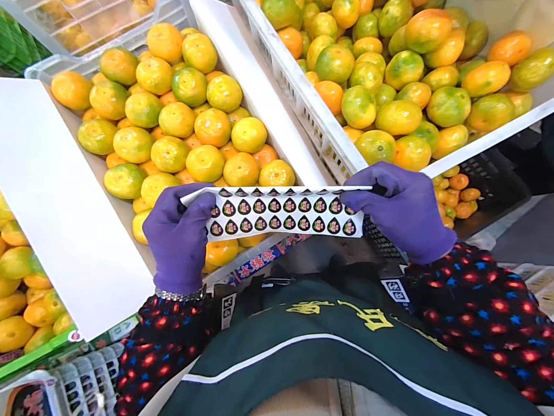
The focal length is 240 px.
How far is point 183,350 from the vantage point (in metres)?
0.29

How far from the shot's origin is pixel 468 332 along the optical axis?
0.26 meters

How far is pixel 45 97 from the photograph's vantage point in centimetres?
44.1

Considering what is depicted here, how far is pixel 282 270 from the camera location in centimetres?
127.2

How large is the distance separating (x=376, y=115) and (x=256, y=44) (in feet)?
1.05

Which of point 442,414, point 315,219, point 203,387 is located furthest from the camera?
point 315,219

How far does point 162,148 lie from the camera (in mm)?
440

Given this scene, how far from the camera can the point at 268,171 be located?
0.45 meters

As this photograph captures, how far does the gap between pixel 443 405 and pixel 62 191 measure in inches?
22.35

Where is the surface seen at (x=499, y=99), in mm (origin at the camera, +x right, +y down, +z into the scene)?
(385, -188, 416)

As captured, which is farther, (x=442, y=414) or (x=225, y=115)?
(x=225, y=115)

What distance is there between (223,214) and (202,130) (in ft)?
0.70

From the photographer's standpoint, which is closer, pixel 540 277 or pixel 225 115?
pixel 225 115

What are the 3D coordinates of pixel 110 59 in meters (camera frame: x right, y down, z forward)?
(-0.315, -0.280, 0.455)

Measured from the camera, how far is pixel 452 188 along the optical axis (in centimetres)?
101.4

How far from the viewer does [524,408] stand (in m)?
0.17

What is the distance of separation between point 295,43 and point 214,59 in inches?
6.59

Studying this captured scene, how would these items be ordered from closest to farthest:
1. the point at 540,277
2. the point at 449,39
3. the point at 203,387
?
the point at 203,387, the point at 449,39, the point at 540,277

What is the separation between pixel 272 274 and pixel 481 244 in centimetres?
93.7

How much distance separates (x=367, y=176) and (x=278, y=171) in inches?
7.82

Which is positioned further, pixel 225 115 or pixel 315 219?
pixel 225 115

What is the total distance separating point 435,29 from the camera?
40.0cm

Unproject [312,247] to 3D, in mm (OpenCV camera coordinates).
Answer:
(187, 211, 1270)
